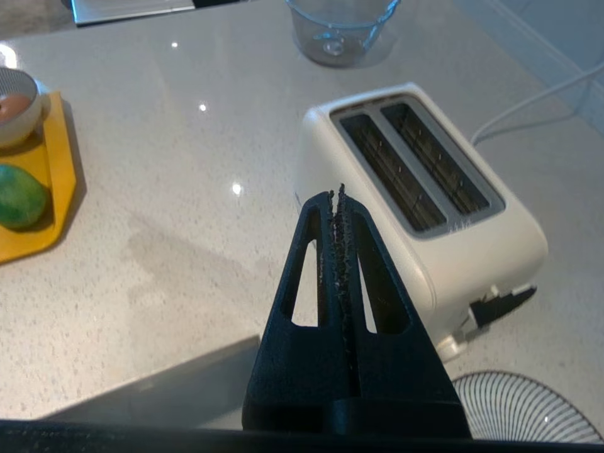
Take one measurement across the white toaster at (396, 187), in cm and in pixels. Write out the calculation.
Real span ≈ 22.1 cm
Endpoints: (323, 105), (507, 312)
Apparent span = sqrt((507 - 323)^2 + (312 - 105)^2) = 277 px
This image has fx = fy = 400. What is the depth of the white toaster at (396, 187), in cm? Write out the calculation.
Depth = focal length * real span / apparent span = 400 * 22.1 / 277 = 31.9 cm
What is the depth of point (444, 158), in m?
0.333
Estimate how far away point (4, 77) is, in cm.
50.1
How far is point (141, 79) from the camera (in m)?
0.591
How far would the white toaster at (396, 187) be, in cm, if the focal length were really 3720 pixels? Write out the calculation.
Depth = focal length * real span / apparent span = 3720 * 22.1 / 277 = 296.8 cm
